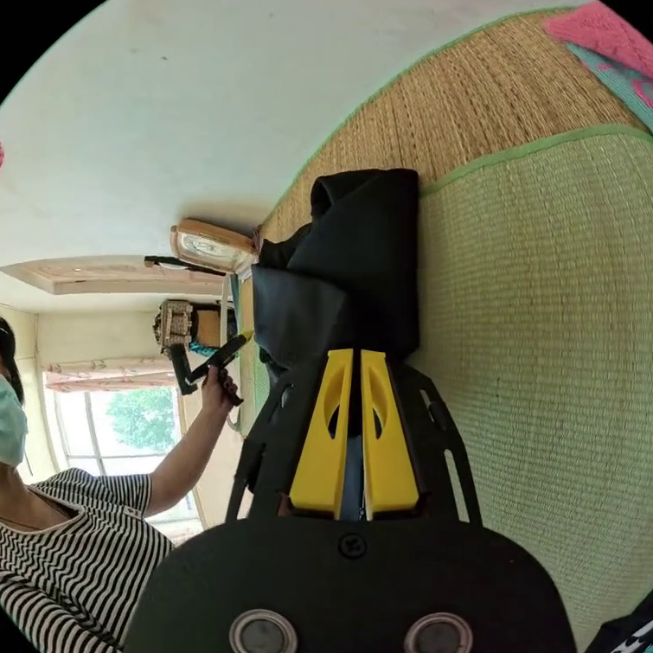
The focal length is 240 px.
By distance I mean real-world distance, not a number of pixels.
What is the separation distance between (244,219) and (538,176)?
2.988ft

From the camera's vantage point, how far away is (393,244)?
0.257 metres

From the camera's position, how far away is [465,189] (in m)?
0.213

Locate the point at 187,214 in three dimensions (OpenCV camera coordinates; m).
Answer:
(-0.514, -0.420, 0.777)

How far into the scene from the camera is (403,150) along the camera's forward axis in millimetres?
294

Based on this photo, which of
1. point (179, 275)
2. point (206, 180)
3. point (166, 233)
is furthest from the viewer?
point (179, 275)

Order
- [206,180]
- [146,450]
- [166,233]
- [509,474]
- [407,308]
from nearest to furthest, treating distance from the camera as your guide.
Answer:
[509,474]
[407,308]
[206,180]
[166,233]
[146,450]

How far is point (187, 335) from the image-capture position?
2251 millimetres

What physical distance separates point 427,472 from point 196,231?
38.47 inches

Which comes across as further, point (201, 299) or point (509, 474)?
point (201, 299)

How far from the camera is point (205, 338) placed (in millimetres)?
2462

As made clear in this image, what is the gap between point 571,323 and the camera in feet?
0.422

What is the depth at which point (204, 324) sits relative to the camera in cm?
246.5

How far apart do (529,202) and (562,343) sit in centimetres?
13.0

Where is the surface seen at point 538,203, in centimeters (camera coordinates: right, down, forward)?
(18.1, -11.8, 14.9)

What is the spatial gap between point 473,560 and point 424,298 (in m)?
0.262

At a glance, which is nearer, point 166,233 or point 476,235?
point 476,235

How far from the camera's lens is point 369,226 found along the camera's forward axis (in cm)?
27.1

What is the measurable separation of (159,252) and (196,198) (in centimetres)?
58.8

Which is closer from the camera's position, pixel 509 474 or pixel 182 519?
pixel 509 474

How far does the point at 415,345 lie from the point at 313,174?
494 mm

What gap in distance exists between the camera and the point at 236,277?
4.109 feet

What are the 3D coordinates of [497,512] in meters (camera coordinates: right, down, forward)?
(0.167, 0.181, 0.153)
